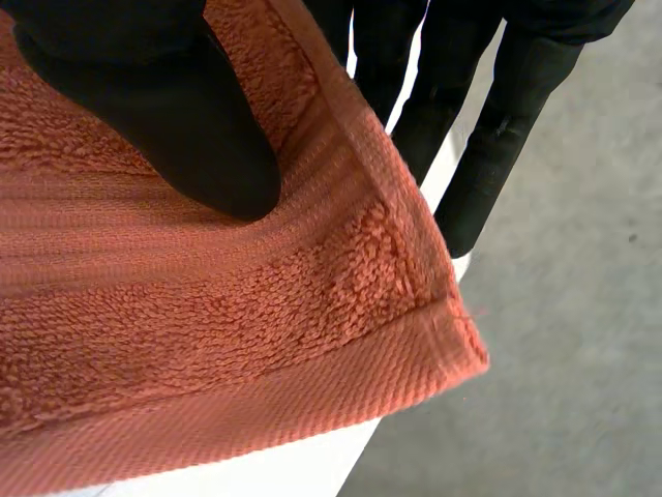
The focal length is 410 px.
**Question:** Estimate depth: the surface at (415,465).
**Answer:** 35.1 in

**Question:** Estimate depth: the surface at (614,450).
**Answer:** 25.6 in

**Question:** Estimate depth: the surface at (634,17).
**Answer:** 18.2 in

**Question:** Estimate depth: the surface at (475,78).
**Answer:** 22.2 in

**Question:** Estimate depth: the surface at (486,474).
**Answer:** 31.4 in

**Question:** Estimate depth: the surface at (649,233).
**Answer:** 20.7 in

